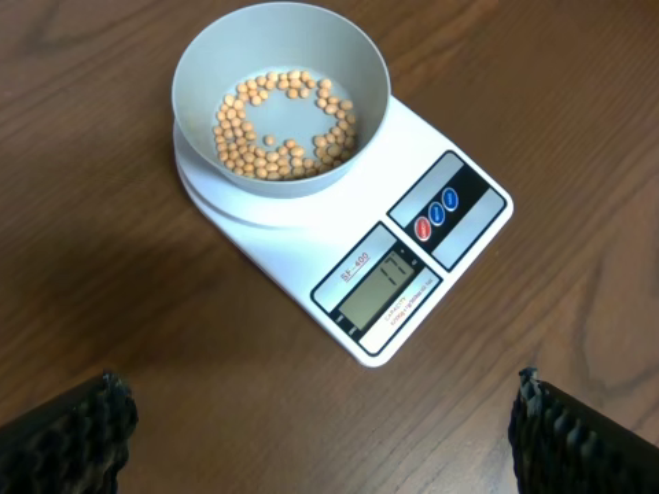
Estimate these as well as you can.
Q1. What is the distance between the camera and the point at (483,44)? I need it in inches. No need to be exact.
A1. Roughly 14 in.

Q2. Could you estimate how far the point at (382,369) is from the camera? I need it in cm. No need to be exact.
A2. Roughly 28 cm.

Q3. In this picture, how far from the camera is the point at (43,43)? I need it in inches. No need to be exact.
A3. Roughly 14 in.

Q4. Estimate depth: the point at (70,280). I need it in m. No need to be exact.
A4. Roughly 0.29 m.

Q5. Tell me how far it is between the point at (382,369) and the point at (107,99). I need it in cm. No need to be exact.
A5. Roughly 28 cm.

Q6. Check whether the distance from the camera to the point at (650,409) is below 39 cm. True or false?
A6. True.

